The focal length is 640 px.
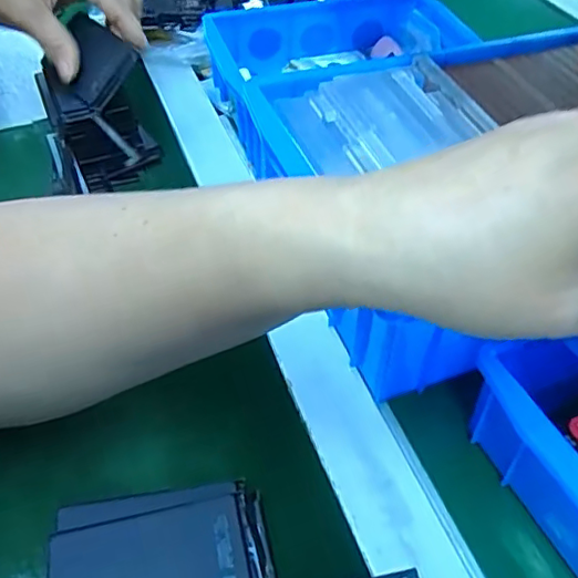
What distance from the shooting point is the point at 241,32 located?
50.4 cm

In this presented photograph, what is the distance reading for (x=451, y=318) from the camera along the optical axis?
0.627ft

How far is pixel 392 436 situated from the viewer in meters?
0.33

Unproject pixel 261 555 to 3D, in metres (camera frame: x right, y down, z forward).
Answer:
(-0.011, 0.106, 0.269)

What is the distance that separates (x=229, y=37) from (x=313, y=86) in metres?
0.15

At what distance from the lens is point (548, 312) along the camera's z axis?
181 mm

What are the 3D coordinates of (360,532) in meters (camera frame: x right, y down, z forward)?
(0.031, 0.104, 0.291)

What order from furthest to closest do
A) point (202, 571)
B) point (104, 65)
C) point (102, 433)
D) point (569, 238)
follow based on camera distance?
point (104, 65) > point (102, 433) > point (202, 571) > point (569, 238)

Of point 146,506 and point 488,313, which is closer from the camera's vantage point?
point 488,313

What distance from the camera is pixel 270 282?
0.20 metres

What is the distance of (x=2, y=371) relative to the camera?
22.9 centimetres

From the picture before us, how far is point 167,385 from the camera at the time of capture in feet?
1.10

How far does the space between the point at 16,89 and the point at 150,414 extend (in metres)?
0.34

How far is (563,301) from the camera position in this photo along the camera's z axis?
0.18 meters

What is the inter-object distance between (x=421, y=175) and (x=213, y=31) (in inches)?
14.05

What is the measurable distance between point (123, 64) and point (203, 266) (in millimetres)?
261

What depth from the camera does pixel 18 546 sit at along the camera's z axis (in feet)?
0.92

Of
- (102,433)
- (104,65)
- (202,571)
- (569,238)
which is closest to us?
(569,238)

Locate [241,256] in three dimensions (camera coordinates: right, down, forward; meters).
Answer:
(-0.015, -0.011, 0.197)

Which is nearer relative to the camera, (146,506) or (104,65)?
(146,506)

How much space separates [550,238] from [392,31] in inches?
16.92

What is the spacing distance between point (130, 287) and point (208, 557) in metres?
0.12
